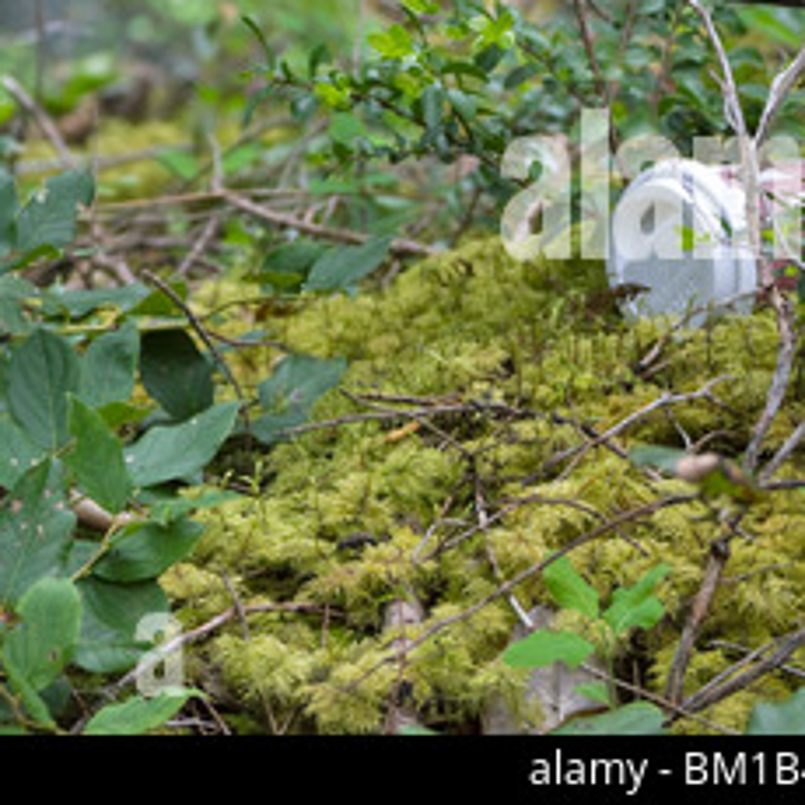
> What is the depth value of the green leaf at column 29, row 533? I need it in centimetres. Answer in JSON.
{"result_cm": 76.5}
> Depth estimate for the discarded cup at column 792, row 239, please. I need it in centimetres. Answer in JSON.
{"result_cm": 88.8}
> Depth reading at the plastic lid on cup at column 680, row 246? I need it in centimetres. Answer in JSON.
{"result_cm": 96.2}
> Let me know the depth of the spot at column 600, row 400. I need it in centimetres. Answer in JSON.
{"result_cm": 92.6}
> Report the depth value at the spot at column 687, row 358. I need it in centimetres. Answer in JSON.
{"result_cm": 94.4}
> Report the depth value at the spot at column 376, row 481. I need it in centimetres. Answer in JSON.
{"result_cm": 88.8}
